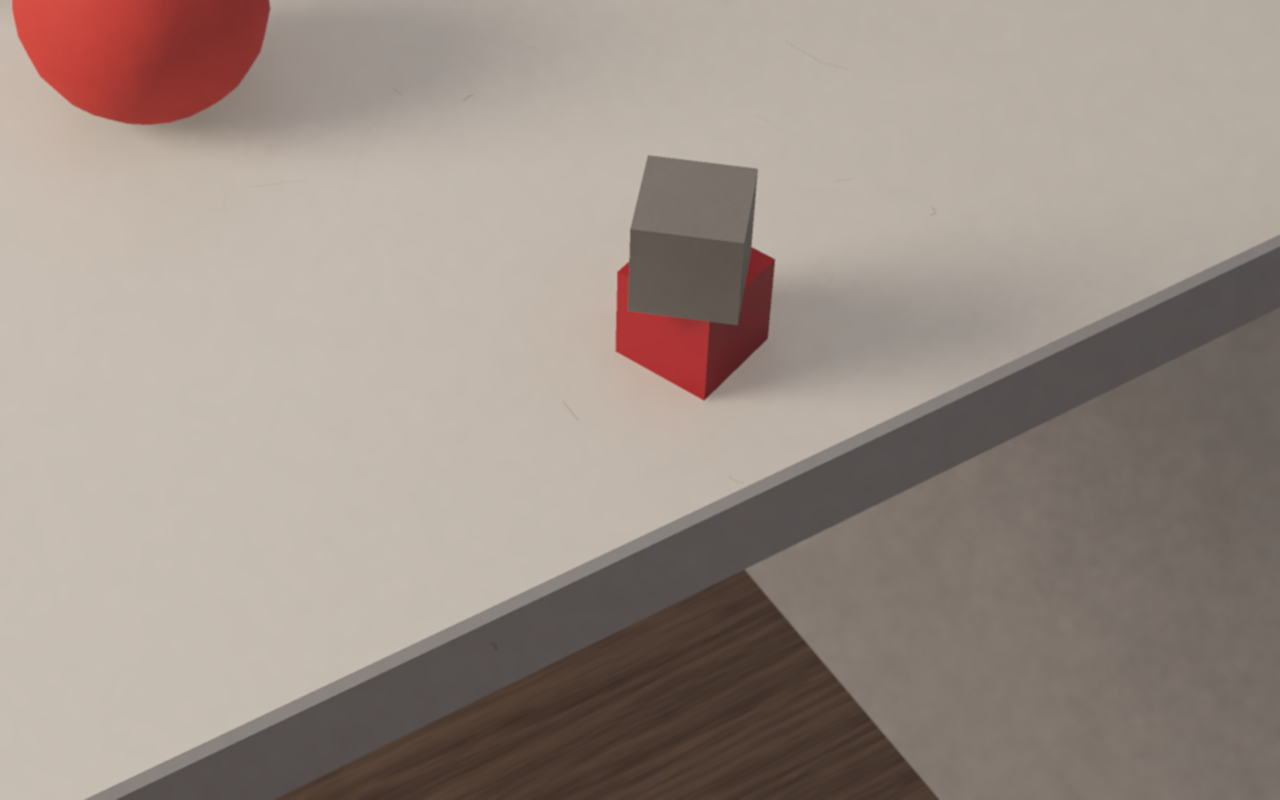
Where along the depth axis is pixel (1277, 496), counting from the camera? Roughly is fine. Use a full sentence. Pixel (1277, 496) is at a depth of 1.02 metres.
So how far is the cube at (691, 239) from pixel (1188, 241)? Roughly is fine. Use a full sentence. Going straight from the cube at (691, 239) to pixel (1188, 241) covers 0.15 metres.
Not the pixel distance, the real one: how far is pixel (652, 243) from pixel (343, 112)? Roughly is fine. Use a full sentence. distance from pixel (652, 243) to pixel (343, 112) is roughly 0.14 metres
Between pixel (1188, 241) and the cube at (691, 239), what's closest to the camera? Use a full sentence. Between pixel (1188, 241) and the cube at (691, 239), the lens is nearest to the cube at (691, 239).
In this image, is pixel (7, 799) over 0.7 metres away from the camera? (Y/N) N.
